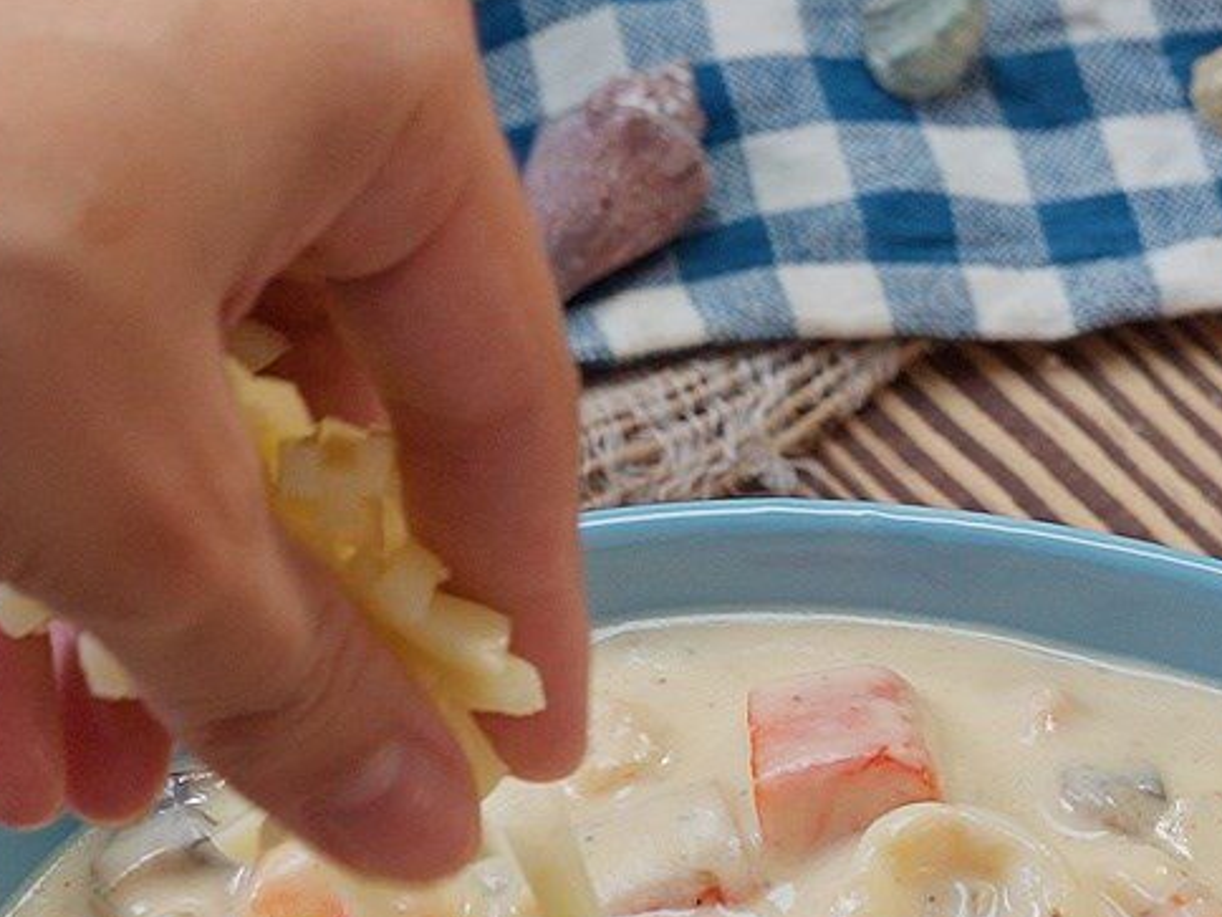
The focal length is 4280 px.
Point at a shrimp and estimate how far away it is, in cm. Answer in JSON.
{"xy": [344, 915], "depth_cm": 46.5}
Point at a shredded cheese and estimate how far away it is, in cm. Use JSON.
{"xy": [559, 880], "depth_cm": 43.3}
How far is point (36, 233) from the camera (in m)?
0.32
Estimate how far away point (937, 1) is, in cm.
69.7
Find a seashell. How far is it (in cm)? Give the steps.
Position in the image: (619, 175)
Endpoints: (554, 276), (688, 66)
Size in the image = sqrt((688 - 554)^2 + (276 - 66)^2) = 249 px
Physical size ≈ 3.8 cm
Distance = focal length * physical size / size in the image = 4280 * 3.8 / 249 = 65.3 cm
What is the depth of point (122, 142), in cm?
32.9
